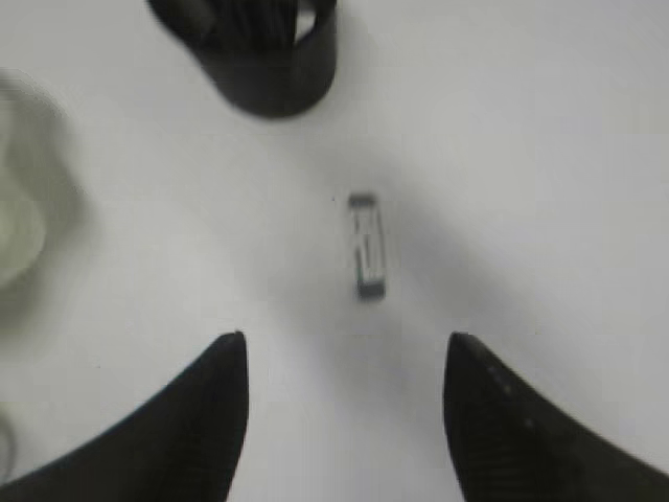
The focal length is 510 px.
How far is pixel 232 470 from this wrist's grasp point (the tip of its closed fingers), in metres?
0.032

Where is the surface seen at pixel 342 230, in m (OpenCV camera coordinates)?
(0.001, -0.002, 0.306)

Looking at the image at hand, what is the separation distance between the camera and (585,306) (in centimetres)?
29.6

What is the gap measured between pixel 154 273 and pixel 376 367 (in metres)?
0.143

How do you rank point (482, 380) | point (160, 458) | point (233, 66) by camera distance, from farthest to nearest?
point (233, 66) → point (482, 380) → point (160, 458)

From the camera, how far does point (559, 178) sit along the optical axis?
305 mm

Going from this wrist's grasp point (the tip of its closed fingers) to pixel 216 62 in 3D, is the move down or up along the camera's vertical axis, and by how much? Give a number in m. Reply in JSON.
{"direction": "up", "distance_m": 0.123}

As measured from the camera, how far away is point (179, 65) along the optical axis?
0.321 metres

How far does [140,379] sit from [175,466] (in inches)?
9.95

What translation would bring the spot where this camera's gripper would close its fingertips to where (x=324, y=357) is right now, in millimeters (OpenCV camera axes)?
(-11, 39, 179)

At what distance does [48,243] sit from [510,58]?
0.987ft

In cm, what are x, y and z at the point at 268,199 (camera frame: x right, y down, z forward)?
(-4.4, -2.1, 31.0)

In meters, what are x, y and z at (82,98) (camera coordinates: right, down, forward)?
(-0.160, -0.084, 0.320)

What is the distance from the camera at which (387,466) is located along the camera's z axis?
0.292 m

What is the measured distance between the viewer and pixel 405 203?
1.007 ft

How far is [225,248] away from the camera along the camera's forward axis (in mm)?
307

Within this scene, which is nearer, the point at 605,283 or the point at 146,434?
the point at 146,434

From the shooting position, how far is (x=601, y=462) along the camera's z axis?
0.229 ft

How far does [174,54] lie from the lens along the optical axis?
12.69 inches

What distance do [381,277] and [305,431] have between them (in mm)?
98

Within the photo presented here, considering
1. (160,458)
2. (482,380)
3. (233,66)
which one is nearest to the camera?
(160,458)

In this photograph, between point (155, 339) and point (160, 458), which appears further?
point (155, 339)

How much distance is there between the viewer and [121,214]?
31.2 cm

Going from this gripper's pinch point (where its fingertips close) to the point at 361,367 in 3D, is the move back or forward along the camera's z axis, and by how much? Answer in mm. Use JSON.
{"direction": "forward", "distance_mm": 178}

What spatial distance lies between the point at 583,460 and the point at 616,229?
264mm

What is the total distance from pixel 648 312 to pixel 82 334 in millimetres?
328
